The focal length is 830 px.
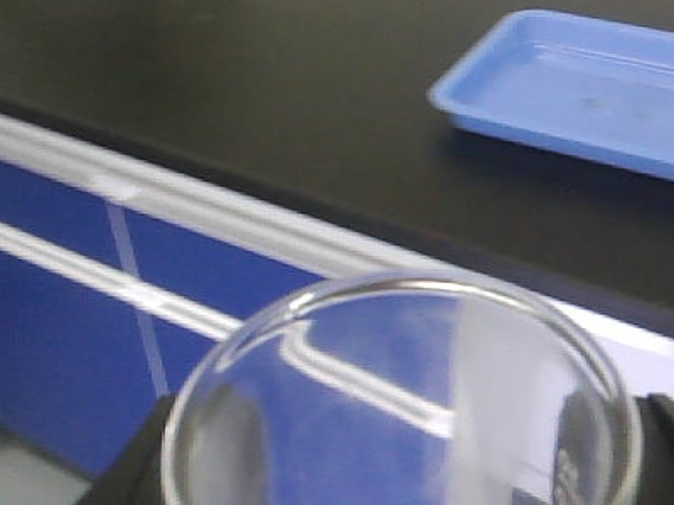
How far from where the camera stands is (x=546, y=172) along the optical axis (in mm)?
678

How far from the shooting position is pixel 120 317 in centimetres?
99.5

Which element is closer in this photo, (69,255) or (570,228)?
(570,228)

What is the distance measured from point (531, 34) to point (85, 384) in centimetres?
73.3

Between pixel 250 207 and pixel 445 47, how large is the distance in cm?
30.5

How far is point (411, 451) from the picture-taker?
128mm

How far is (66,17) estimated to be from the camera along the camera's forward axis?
3.205ft

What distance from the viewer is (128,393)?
1097 mm

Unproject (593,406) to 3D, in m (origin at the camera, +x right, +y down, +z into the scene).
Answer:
(0.033, 0.020, 0.107)

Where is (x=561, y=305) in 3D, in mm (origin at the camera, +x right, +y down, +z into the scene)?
(160, 38, 583)

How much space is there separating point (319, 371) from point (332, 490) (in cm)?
1.8

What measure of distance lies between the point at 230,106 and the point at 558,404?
710mm

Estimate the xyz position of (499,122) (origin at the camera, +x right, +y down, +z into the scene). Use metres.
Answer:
(0.136, -0.110, 0.688)

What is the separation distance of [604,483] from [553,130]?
607 millimetres

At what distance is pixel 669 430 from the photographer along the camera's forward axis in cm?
10.2

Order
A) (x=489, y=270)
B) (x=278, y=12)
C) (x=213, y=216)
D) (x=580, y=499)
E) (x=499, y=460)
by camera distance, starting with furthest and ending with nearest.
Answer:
1. (x=278, y=12)
2. (x=213, y=216)
3. (x=489, y=270)
4. (x=499, y=460)
5. (x=580, y=499)

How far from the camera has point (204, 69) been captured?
2.815 ft

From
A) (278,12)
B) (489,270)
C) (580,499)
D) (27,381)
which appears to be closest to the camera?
(580,499)

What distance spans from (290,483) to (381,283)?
0.105 feet

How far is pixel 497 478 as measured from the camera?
0.405 ft

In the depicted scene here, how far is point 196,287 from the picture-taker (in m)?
0.88

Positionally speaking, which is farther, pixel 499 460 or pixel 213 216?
pixel 213 216

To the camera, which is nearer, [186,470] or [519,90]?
[186,470]
